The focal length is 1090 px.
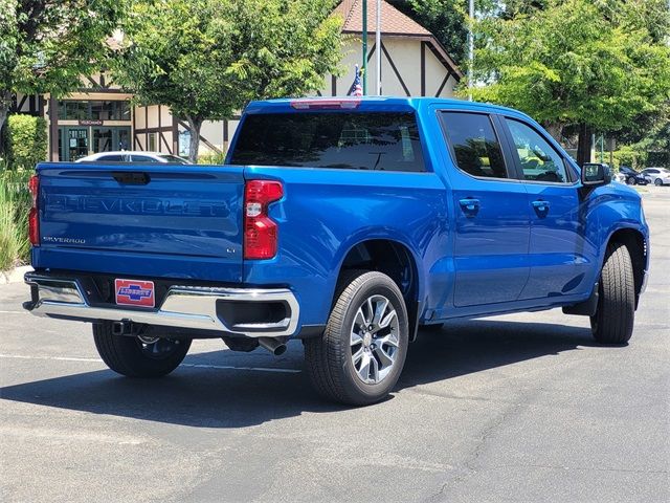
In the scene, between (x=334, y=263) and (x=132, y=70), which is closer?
(x=334, y=263)

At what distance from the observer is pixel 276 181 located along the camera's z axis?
616cm

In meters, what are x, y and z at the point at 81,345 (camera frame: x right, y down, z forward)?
(-2.21, 0.82, 9.48)

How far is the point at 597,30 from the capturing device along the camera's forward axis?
35312 mm

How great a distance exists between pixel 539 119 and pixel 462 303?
31.3 metres

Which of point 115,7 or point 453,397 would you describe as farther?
point 115,7

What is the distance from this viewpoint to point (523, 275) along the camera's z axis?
8.33 meters

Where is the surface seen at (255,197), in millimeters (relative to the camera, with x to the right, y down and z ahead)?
(-445, -304, 6133)

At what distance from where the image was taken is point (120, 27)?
17.9 m

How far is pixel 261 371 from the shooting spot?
823 cm

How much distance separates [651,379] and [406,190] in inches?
95.9

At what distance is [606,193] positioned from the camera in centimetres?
928

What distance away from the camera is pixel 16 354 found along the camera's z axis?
29.4ft

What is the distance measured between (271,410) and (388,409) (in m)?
0.75

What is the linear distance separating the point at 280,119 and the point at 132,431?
2.90 metres

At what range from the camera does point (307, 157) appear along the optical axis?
8.05 m

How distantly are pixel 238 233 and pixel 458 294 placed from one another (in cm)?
214

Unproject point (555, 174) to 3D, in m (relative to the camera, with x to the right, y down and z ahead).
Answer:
(1.80, -0.63, 8.89)

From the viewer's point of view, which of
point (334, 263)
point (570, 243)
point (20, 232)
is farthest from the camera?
point (20, 232)

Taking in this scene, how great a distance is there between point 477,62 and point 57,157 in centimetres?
2088

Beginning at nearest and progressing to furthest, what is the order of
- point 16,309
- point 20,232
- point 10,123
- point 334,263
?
point 334,263 < point 16,309 < point 20,232 < point 10,123

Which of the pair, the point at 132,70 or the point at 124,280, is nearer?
the point at 124,280

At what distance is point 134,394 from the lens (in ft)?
24.1
